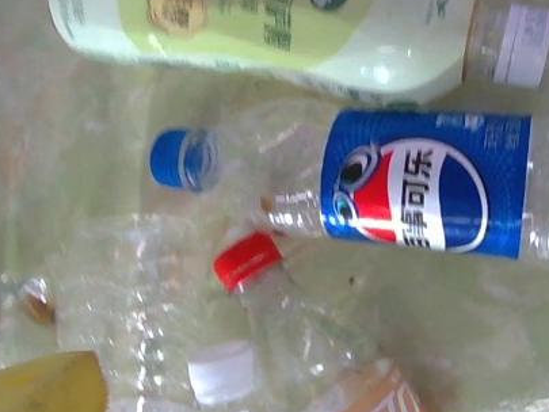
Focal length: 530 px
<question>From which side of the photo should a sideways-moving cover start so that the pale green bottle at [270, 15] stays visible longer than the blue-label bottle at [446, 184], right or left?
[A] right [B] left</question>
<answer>A</answer>
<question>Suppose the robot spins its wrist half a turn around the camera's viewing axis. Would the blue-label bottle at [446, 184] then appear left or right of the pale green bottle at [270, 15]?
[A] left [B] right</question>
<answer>A</answer>
